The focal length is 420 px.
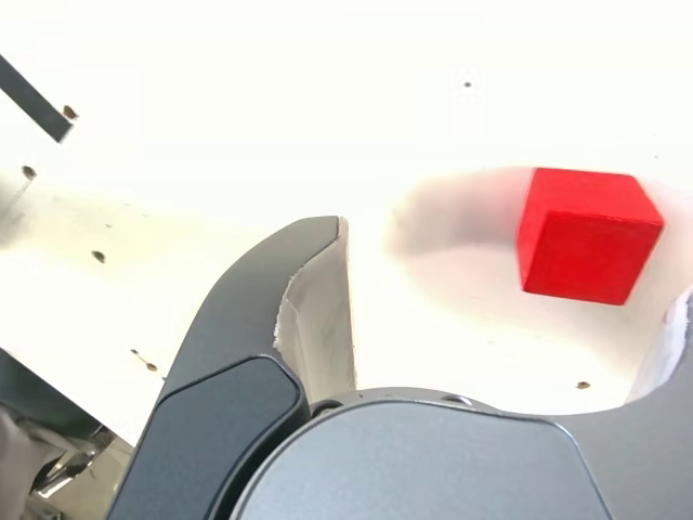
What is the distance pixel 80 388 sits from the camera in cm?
42.3

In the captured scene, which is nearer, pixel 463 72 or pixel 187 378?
pixel 187 378

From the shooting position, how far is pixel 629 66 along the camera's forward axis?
0.159 metres

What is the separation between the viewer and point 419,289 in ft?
0.805

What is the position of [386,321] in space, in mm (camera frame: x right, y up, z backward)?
(27, -38, -266)

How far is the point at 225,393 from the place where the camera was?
68mm

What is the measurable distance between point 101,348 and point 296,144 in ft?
0.923

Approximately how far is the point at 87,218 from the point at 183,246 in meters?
0.071

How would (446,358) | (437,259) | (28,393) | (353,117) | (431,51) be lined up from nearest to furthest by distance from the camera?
(431,51), (353,117), (437,259), (446,358), (28,393)

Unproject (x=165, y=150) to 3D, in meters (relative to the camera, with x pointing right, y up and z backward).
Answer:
(-0.099, 0.061, -0.233)

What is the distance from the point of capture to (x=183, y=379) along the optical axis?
7.2 centimetres

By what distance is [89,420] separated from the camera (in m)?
0.842

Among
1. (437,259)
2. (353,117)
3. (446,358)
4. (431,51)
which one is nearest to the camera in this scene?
(431,51)

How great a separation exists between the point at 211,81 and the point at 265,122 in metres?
0.032

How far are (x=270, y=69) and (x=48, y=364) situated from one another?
38.6 centimetres

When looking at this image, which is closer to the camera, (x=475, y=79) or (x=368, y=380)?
(x=475, y=79)

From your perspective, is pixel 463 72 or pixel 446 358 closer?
pixel 463 72

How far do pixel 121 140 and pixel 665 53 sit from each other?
10.12 inches

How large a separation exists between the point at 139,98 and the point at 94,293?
0.176 metres

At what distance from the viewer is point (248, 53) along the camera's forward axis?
0.629ft

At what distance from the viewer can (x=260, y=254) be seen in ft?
0.327

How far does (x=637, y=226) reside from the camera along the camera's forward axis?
15.2 cm

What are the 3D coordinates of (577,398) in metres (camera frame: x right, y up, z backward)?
(0.147, -0.086, -0.263)
